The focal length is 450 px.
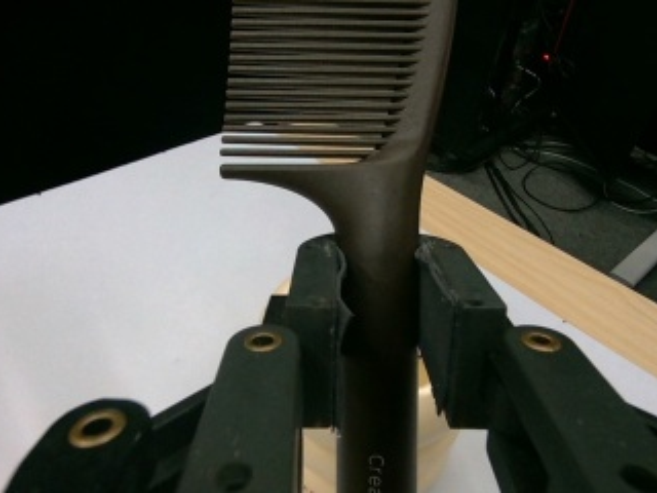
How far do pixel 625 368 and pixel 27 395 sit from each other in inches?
14.88

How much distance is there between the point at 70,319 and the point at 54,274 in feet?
0.177

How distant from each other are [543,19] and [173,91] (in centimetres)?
148.5

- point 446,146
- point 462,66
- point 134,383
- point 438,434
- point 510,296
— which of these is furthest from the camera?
point 446,146

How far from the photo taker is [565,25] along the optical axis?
1574 mm

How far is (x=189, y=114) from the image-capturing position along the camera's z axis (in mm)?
678

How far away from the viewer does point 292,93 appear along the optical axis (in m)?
0.084

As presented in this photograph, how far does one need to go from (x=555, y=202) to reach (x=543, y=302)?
4.304 feet

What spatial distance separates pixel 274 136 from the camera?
8.6 centimetres

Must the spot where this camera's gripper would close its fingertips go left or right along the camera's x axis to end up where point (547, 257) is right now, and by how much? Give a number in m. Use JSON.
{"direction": "right", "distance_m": 0.187}

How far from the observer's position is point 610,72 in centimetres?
138.8

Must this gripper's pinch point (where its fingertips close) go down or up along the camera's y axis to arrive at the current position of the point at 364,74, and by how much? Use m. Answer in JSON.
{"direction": "up", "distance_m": 0.041}

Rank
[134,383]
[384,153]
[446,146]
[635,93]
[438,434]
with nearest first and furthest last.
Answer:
[384,153], [438,434], [134,383], [635,93], [446,146]

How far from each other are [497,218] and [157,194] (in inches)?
13.22

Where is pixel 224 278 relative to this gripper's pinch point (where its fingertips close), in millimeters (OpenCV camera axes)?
(-92, 16, 236)

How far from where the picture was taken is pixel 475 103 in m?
1.511

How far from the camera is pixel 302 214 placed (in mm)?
409

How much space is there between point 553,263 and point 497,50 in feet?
4.116

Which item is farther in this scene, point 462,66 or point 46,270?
point 462,66

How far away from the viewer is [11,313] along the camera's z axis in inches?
12.54

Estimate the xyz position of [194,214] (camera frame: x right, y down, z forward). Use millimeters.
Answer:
(-121, -29, 406)

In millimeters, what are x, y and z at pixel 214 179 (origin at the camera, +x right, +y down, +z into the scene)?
(-114, -67, 451)

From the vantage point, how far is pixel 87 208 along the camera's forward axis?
0.411 meters

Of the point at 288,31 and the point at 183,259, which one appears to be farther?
the point at 183,259

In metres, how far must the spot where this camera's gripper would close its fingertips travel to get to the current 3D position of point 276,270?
0.249

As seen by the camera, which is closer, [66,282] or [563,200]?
[66,282]

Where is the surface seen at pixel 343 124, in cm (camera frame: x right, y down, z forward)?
(0.3, -2.3, 8.4)
